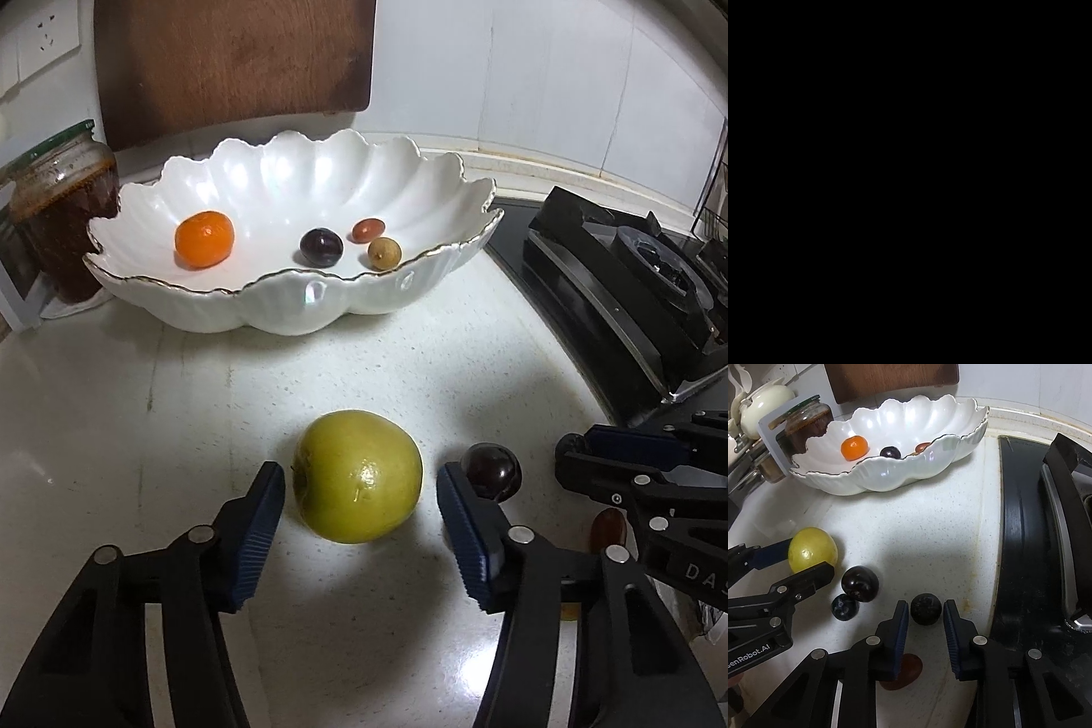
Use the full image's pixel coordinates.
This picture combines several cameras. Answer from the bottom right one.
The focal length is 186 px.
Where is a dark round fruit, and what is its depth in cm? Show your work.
Pixel: (926, 609)
Edge pixels: (926, 593), (926, 626)
Size in pixels = 626 - 593 = 33 px
True size: about 2.3 cm
Distance from the camera = focal length * true size / size in pixels = 186 * 2.3 / 33 = 13.0 cm
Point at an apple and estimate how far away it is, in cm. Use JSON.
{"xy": [812, 550], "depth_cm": 12.9}
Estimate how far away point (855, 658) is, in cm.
6.4
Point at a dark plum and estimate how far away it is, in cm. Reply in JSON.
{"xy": [860, 584], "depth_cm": 12.6}
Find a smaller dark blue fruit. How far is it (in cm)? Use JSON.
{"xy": [845, 607], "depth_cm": 12.9}
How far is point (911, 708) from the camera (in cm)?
9.5
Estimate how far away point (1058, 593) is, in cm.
11.5
